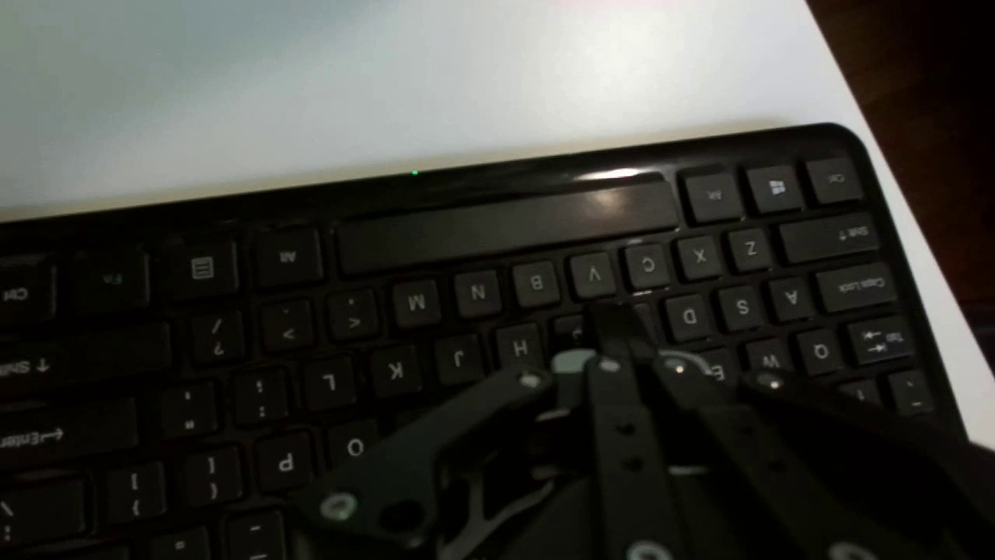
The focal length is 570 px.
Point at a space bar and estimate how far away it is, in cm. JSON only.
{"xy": [385, 243], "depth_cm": 18.0}
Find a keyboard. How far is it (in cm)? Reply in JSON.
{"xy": [239, 329], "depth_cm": 16.9}
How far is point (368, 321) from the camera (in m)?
0.174
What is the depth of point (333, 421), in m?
0.169
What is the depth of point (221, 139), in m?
0.193
